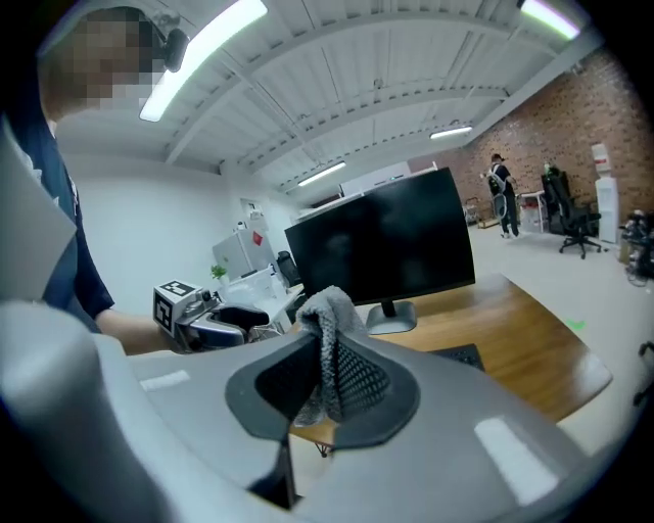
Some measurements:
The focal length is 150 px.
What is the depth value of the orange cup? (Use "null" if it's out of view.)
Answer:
null
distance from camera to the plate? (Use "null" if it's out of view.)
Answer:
null
Where in the image do you see the keyboard, and how far from the camera (in m)? (Use "null" if it's out of view.)
Answer:
459,354, 0.26 metres
